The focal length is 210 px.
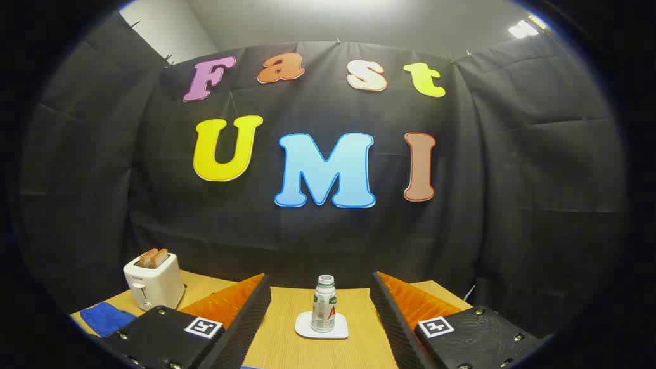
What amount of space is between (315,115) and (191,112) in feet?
1.309

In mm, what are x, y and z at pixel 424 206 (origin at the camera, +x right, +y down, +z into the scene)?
(262, 65, 520)

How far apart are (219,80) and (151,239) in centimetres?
63.2

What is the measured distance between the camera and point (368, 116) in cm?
52.6

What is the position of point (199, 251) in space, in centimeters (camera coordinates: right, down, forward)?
(-36.6, 21.3, 48.0)

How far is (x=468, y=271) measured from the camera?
1.565 ft

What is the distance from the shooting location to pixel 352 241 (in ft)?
1.656

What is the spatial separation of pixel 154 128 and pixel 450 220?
1.007 m

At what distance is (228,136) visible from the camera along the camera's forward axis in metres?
0.515

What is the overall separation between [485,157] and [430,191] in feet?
0.790

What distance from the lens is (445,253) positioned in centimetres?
51.3

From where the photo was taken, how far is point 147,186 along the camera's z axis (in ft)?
1.590

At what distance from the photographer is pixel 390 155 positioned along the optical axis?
1.710 ft

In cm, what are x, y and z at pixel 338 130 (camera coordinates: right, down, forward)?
(2.6, -16.1, 52.1)

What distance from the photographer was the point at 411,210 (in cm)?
51.8

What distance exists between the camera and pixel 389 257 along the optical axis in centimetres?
50.8

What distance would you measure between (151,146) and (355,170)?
666 mm

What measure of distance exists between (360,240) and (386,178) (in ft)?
0.639
